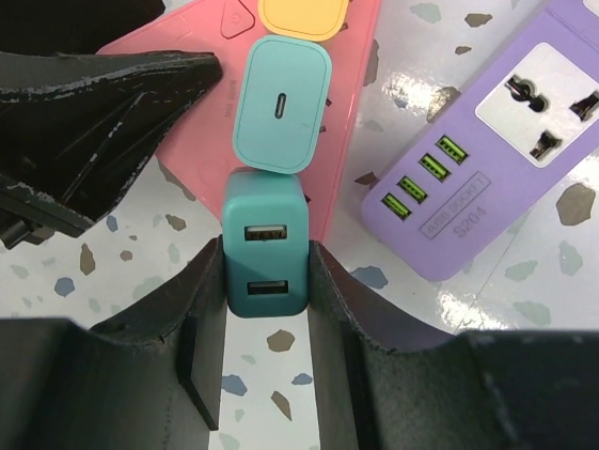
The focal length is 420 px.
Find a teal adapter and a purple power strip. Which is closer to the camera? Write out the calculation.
Teal adapter: at (265, 215), depth: about 12.2 cm
Purple power strip: at (525, 121), depth: about 15.5 cm
Depths: 12.2 < 15.5
Answer: teal adapter
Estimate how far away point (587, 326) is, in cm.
18.8
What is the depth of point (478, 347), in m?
0.033
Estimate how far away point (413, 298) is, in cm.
20.7
